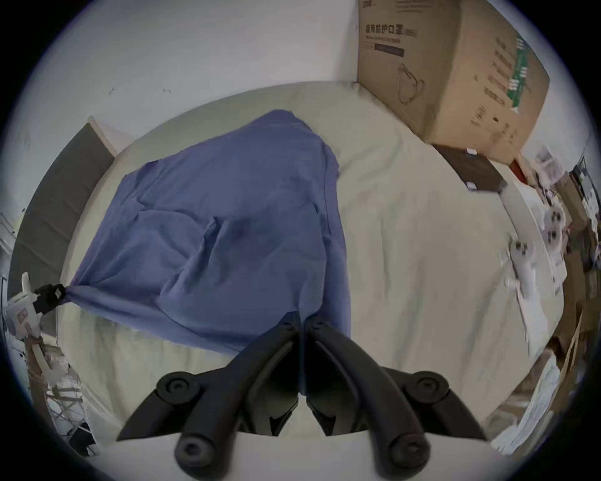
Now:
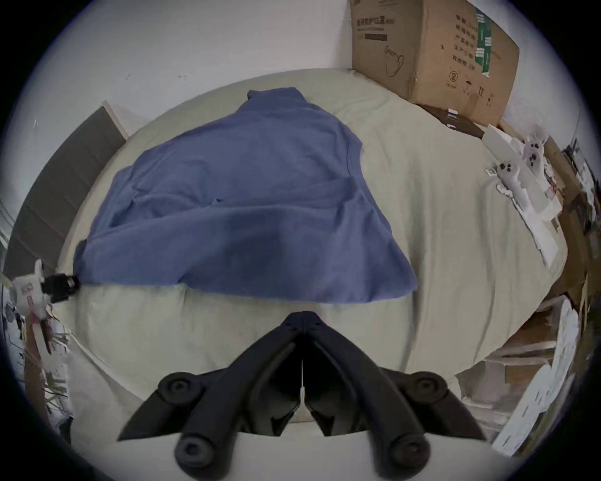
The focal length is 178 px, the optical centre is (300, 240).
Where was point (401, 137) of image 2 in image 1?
[411, 228]
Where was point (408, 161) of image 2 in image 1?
[410, 281]
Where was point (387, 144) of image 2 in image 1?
[390, 250]
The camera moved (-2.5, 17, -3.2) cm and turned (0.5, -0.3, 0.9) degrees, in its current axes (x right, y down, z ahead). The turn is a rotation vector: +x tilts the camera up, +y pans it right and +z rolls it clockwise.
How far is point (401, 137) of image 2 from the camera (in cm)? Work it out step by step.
Same point in image 1: (411, 228)
Lens distortion: too large to triangulate
Depth by eye ~ 25.3 cm
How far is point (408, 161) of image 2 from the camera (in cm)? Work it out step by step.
Same point in image 1: (410, 281)
Lens distortion: too large to triangulate
Depth by eye ~ 21.9 cm
